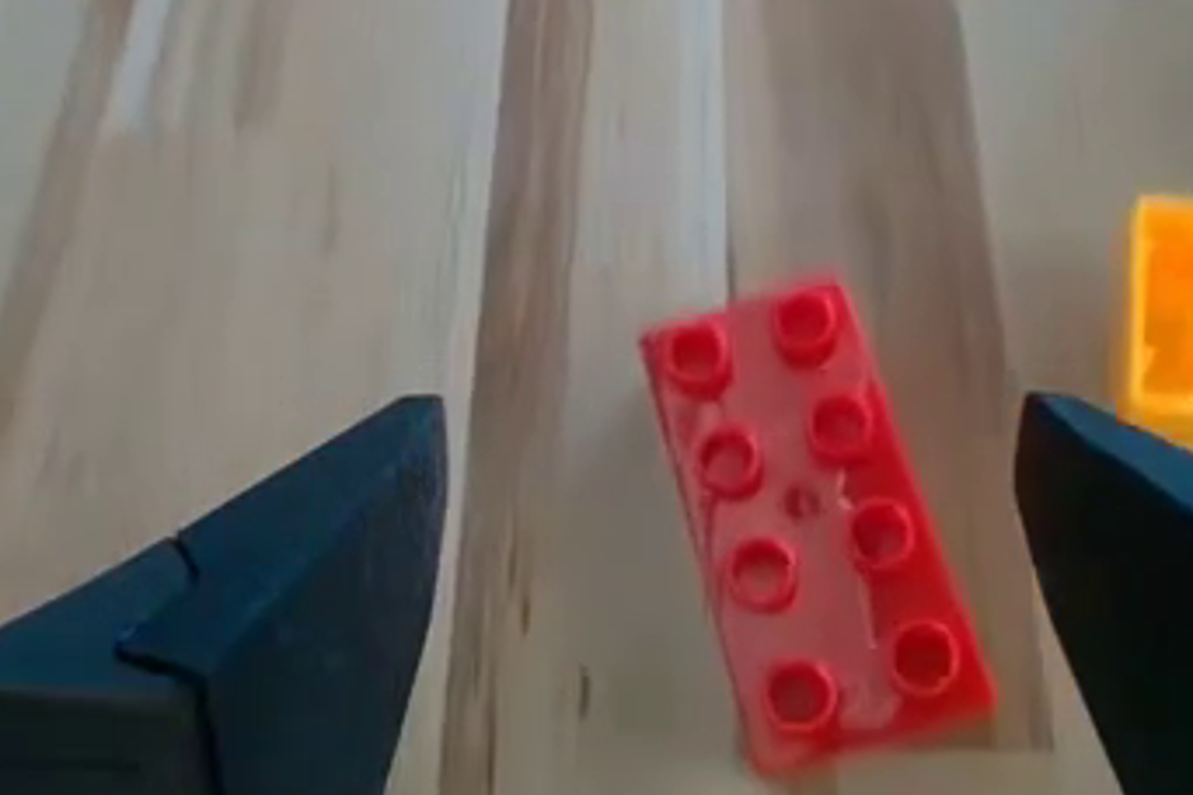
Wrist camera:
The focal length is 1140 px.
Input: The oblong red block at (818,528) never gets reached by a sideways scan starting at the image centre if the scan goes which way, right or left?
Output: Left.
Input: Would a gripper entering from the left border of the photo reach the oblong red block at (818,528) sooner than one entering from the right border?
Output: No.
